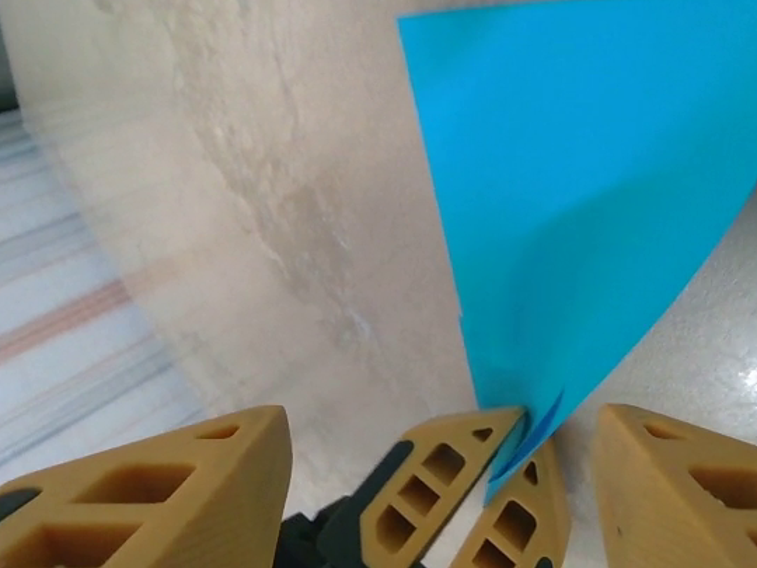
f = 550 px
1. does the gripper need to shift right to line up with the paper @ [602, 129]
[A] No
[B] Yes
B
2. Report the distance the paper lies ahead of the fingertips along the gripper's heading.
[A] 2.9in
[B] 1.8in
B
3. Teleop check: in the wrist view, should I jog up or down to line up with the paper, and how far?
[A] up 1.5in
[B] down 1.5in
A
